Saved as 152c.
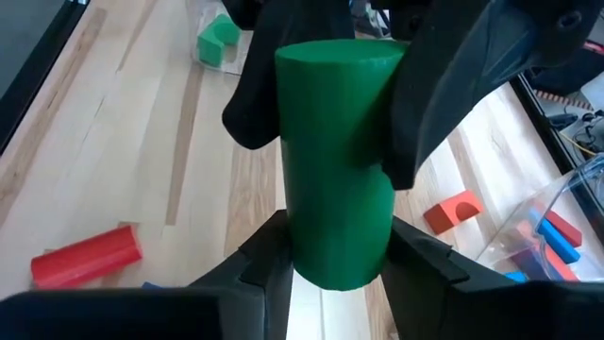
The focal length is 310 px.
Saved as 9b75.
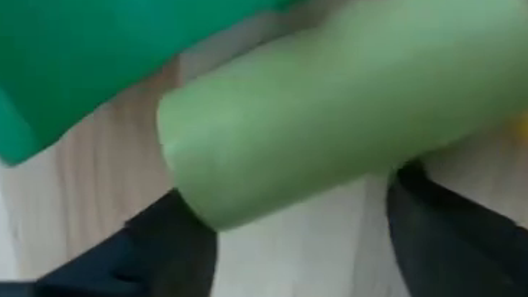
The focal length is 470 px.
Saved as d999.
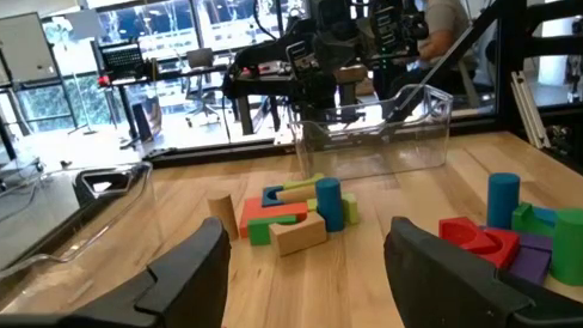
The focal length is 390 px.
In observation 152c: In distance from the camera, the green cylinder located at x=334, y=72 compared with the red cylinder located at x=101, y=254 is closer.
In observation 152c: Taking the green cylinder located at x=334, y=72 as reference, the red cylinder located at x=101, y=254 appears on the left side in the photo.
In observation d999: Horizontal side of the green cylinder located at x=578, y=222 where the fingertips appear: left
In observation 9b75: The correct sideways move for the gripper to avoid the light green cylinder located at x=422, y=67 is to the left.
